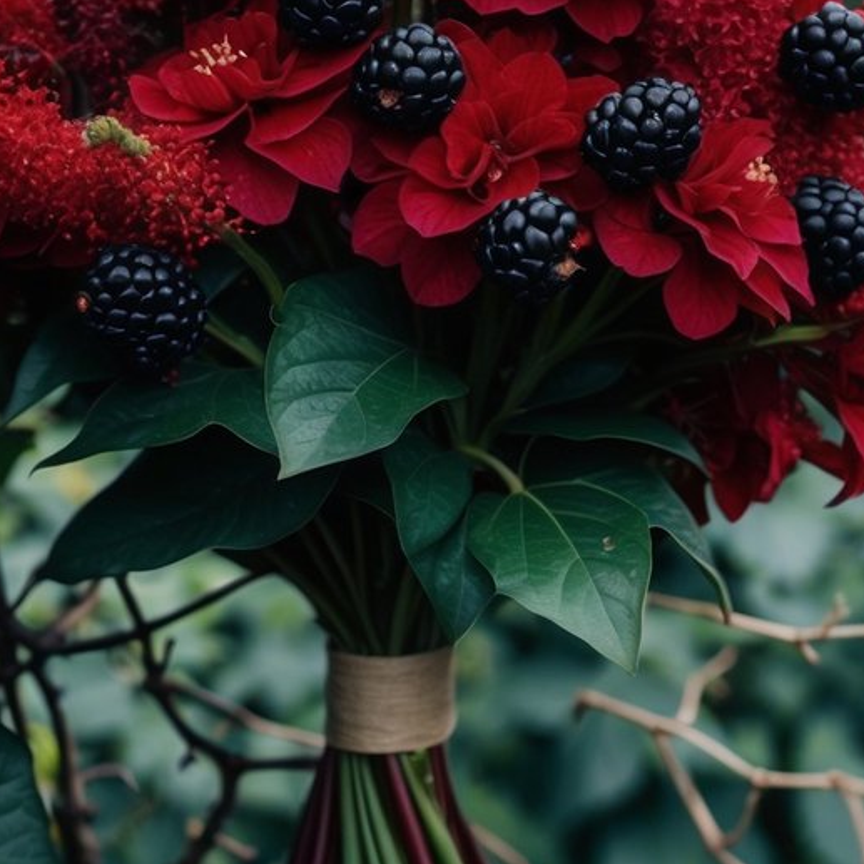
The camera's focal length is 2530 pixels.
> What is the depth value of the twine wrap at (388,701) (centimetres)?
75
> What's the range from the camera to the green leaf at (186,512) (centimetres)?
70
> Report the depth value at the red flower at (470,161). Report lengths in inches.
25
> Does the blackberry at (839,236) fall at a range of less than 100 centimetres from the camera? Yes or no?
Yes.
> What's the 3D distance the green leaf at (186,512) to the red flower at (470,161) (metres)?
0.13
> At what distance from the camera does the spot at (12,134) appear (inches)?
25
